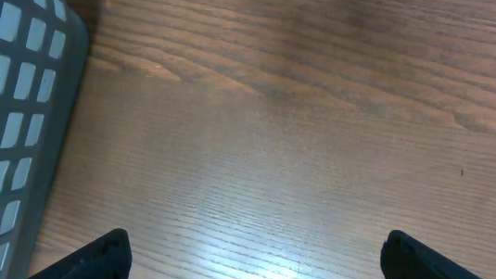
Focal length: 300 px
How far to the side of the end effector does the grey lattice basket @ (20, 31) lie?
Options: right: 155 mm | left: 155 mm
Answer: left: 155 mm
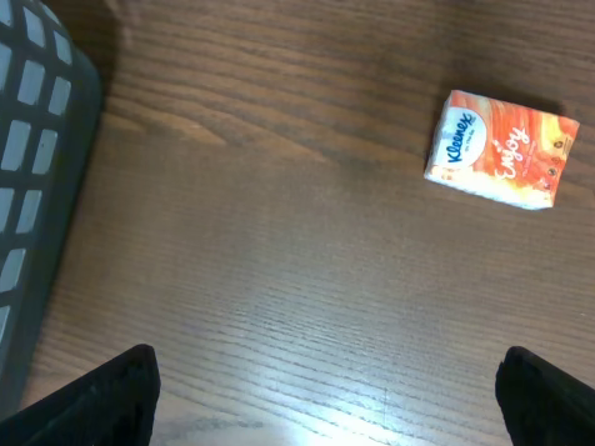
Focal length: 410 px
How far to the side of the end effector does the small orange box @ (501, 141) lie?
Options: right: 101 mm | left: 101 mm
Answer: right: 101 mm
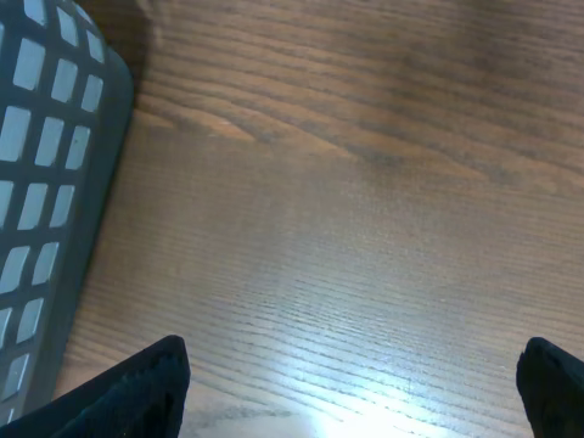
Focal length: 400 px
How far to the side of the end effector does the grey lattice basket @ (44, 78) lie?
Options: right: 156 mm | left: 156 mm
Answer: left: 156 mm
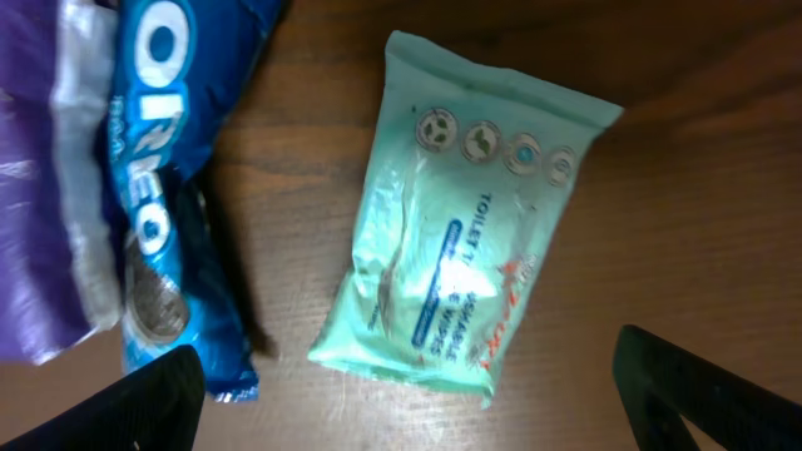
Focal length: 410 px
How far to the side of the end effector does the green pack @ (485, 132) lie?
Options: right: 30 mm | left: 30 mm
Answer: right: 30 mm
